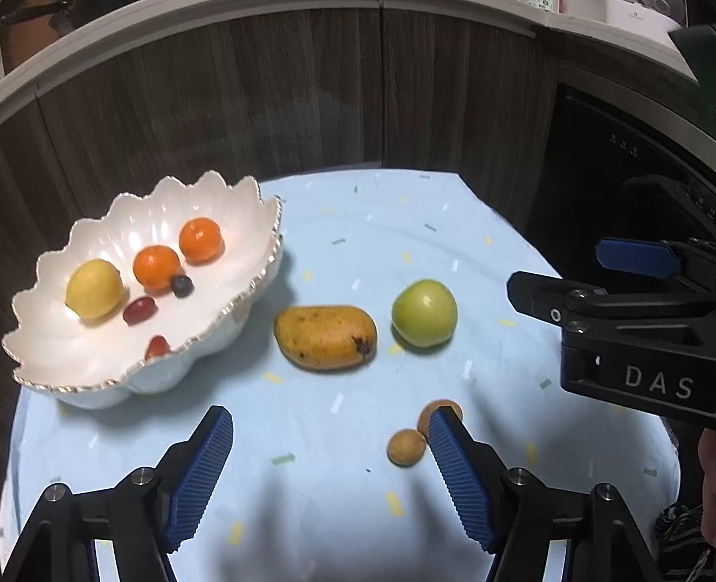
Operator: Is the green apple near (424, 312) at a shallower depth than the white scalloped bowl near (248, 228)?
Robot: Yes
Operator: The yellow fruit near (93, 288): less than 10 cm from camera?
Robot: No
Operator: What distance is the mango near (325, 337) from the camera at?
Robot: 21.1 cm
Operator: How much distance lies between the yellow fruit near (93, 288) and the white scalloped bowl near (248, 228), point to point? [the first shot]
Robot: 16.1 cm
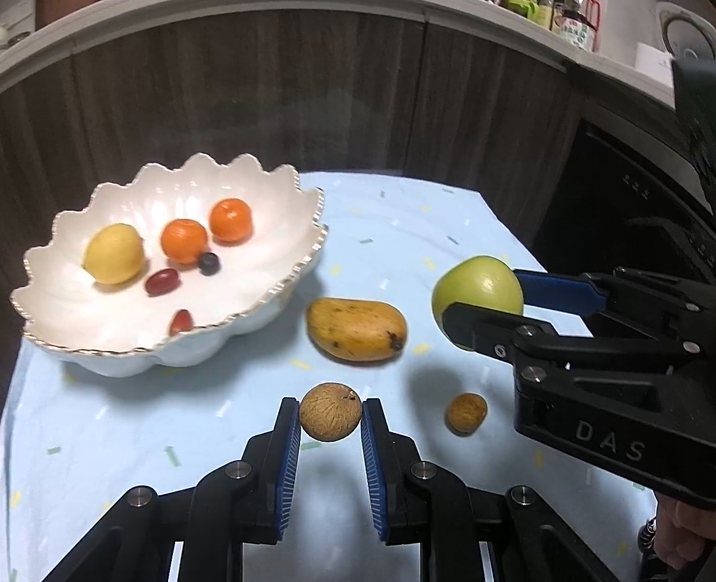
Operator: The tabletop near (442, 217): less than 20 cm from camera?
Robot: No
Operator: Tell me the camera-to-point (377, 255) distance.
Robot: 33.0 cm
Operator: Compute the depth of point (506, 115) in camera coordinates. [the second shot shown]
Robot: 57.2 cm
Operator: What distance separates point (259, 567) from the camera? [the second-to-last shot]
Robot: 12.8 cm
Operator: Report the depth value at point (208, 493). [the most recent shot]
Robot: 6.0 cm
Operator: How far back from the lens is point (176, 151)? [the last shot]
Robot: 47.4 cm
